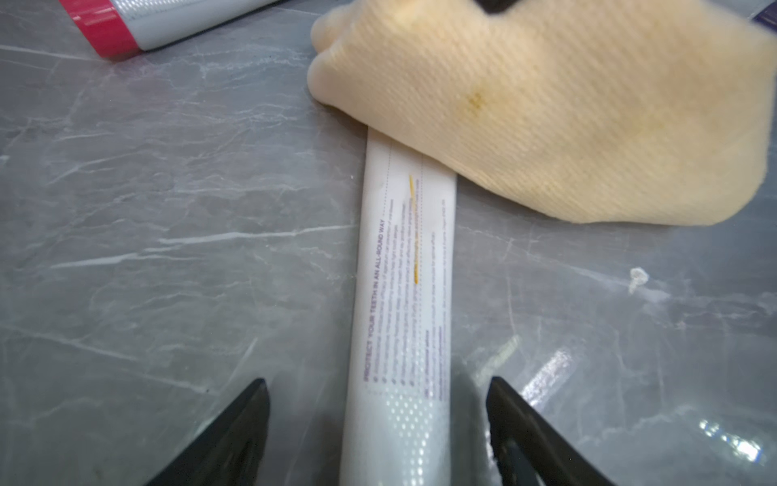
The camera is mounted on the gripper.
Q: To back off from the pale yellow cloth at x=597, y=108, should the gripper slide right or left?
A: left
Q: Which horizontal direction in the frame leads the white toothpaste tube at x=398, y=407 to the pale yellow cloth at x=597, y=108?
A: right
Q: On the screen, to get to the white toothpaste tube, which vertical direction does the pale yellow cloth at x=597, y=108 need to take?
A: down
